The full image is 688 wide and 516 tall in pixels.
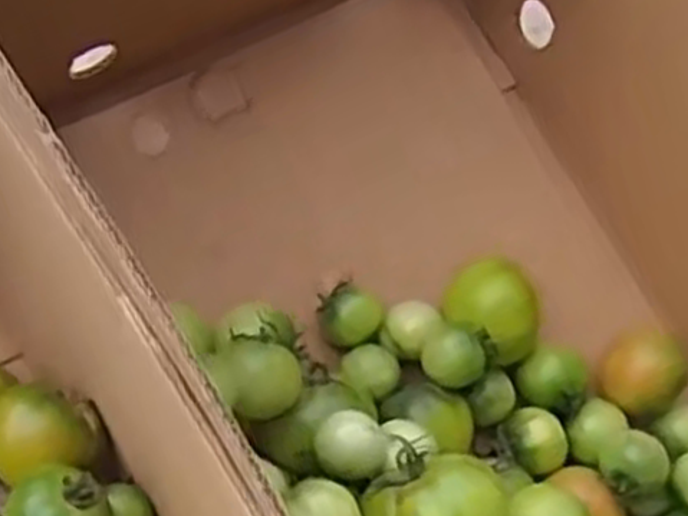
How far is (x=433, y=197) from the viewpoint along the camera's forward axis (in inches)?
29.71

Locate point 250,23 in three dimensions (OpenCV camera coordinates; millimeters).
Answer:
(-57, -140, 672)

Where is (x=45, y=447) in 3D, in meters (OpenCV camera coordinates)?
(-0.144, 0.091, 0.513)

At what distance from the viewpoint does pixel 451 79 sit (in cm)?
72.7

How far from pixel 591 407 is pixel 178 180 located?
0.272 meters

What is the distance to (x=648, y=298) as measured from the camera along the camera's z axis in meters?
0.714

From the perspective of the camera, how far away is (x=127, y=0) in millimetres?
604

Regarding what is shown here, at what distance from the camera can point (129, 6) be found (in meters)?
0.605

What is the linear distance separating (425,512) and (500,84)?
329 mm

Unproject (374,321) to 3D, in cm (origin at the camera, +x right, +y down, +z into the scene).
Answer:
(1.6, 3.7, 63.4)

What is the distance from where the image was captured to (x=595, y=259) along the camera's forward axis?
0.725 meters

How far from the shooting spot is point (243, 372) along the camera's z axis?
54.3 cm

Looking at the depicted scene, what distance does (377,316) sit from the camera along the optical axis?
635 mm

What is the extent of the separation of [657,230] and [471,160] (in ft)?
0.408

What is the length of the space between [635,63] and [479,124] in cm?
11.2

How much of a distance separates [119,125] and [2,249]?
0.100 meters

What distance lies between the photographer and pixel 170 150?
2.123 ft

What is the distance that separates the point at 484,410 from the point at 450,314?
0.059 m
